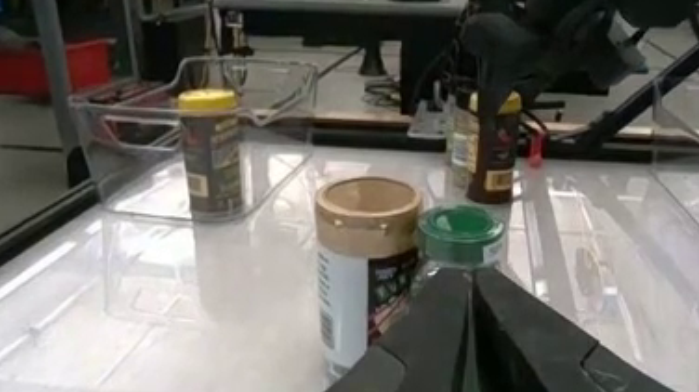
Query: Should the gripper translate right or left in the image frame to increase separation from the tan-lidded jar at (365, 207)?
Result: right
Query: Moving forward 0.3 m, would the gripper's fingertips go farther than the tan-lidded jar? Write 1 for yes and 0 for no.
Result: 1
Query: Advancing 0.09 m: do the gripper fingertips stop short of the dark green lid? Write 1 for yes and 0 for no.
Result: 1
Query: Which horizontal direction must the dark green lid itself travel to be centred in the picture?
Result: left
